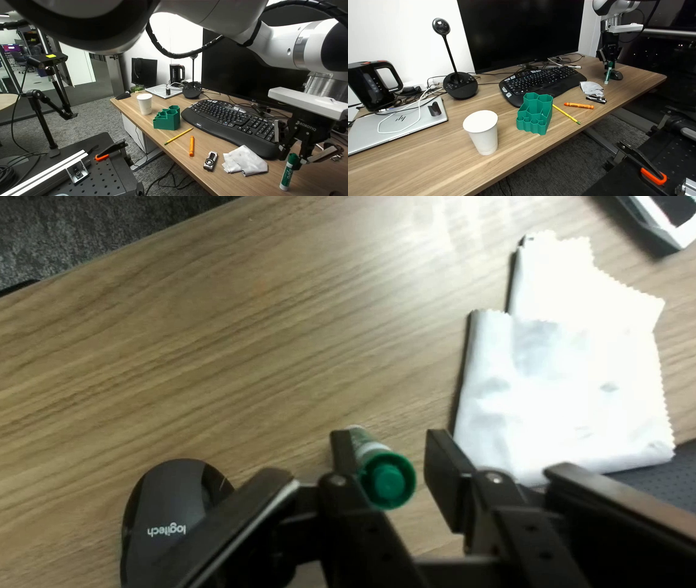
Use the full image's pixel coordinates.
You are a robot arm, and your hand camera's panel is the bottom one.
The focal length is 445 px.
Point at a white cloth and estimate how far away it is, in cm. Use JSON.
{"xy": [558, 396], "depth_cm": 24.5}
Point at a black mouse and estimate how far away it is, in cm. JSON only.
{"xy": [169, 525], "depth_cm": 22.5}
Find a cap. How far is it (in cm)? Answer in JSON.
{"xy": [386, 481], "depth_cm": 13.7}
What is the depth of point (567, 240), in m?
0.25
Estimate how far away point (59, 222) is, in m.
0.95
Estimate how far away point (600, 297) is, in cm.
24.7
